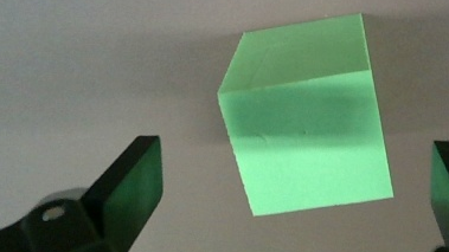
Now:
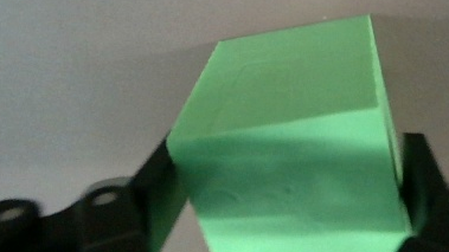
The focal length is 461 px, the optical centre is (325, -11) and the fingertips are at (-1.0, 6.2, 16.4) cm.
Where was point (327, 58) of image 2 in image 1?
[329, 43]
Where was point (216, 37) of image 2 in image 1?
[241, 29]
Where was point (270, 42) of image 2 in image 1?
[284, 33]
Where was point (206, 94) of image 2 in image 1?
[241, 65]
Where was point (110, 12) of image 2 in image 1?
[158, 5]
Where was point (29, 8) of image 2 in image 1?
out of view
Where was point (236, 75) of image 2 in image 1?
[262, 53]
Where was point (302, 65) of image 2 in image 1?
[311, 47]
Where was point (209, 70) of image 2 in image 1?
[240, 51]
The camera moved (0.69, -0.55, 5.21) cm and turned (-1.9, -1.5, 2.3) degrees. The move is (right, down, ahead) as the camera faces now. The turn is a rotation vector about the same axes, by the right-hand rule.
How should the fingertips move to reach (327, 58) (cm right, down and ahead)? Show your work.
In image 1: (329, 43)
Lens distortion: small
With the camera's turn undone = (329, 43) rotated by (1.9, 1.5, -2.3) degrees = (343, 27)
Parallax in y = 27 - 58 = -31 px
Pixels from centre = 27 - (-11) = 38 px
Depth = (focal length × move down - pixels from centre × move ahead) / parallax = (461 × (-0.55) - 38 × 5.21) / (-31) = (-253.55 - 197.98) / (-31) = -451.53 / (-31) = 14.6 cm
Right of the camera = (x - centre x) × depth / focal length = (327 - 325) × 14.6 / 461 = 0.1 cm
Down from the camera = (y - centre y) × depth / focal length = (58 - (-11)) × 14.6 / 461 = 2.2 cm
From the fingertips = (right, down, depth) - fingertips = (0.1, 2.2, 14.6) - (-1.0, 6.2, 16.4) = (1.1, -4.0, -1.8) cm
Would closing now pinch that exact spot? no
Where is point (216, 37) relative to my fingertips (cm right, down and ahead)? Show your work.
In image 1: (241, 29)
Lens distortion: small
With the camera's turn undone = (241, 29) rotated by (1.9, 1.5, -2.3) degrees = (255, 17)
Parallax in x = 255 - 216 = 39 px
Pixels from centre = 255 - 325 = -70 px
Depth = (focal length × move right - pixels from centre × move ahead) / parallax = (461 × 0.69 - (-70) × 5.21) / 39 = (318.09 - (-364.7)) / 39 = 682.79 / 39 = 17.5 cm
Right of the camera = (x - centre x) × depth / focal length = (216 - 325) × 17.5 / 461 = -4.1 cm
Down from the camera = (y - centre y) × depth / focal length = (37 - (-11)) × 17.5 / 461 = 1.8 cm
From the fingertips = (right, down, depth) - fingertips = (-4.1, 1.8, 17.5) - (-1.0, 6.2, 16.4) = (-3.1, -4.4, 1.1) cm
Would closing now pinch that exact spot? no
